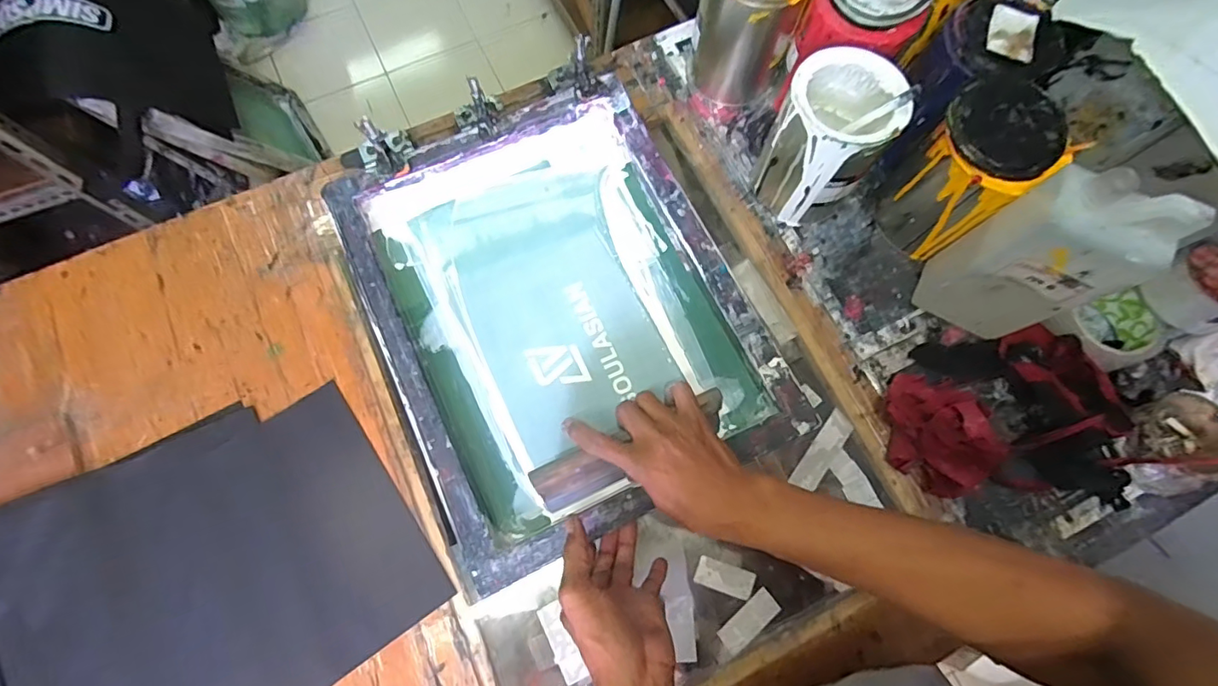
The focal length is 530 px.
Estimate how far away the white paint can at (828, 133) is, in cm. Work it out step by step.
Endpoints: (890, 60), (763, 206)
Physical size ~ 20.4 cm
Size in pixels = sqrt((890 - 763)**2 + (206 - 60)**2) = 194 px
Distance from the camera = focal length * physical size / size in pixels = 530 * 20.4 / 194 = 55.7 cm
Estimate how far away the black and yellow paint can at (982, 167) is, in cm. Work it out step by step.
Endpoints: (881, 229), (1051, 96)
Physical size ~ 22.0 cm
Size in pixels = sqrt((1051 - 881)**2 + (229 - 96)**2) = 216 px
Distance from the camera = focal length * physical size / size in pixels = 530 * 22.0 / 216 = 54.0 cm
